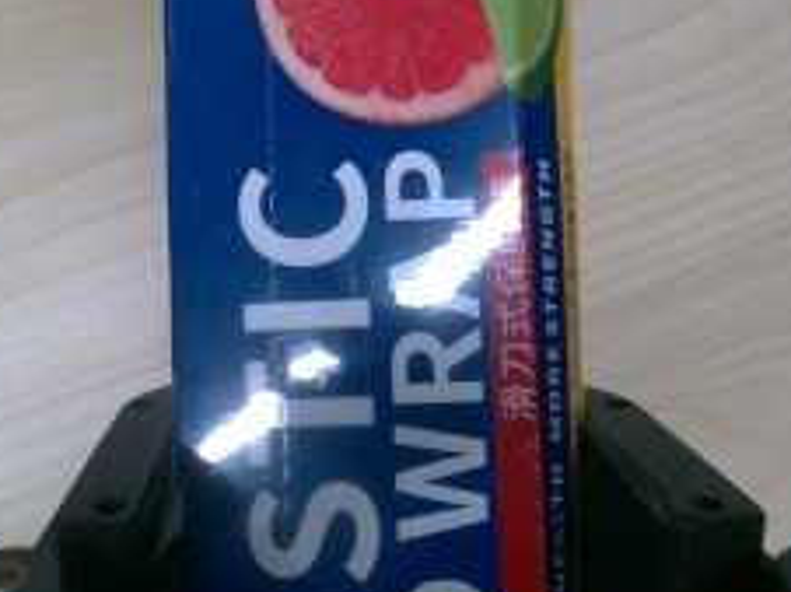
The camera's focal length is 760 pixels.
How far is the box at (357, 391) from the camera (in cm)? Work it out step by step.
Actual size ≈ 4.2 cm
Endpoints: (175, 397), (577, 385)
Size in pixels = sqrt((577 - 175)^2 + (397 - 385)^2) = 402 px
Depth = focal length * actual size / size in pixels = 760 * 4.2 / 402 = 7.9 cm
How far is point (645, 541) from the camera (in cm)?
7.1
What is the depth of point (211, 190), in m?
0.079
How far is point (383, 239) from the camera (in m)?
0.078
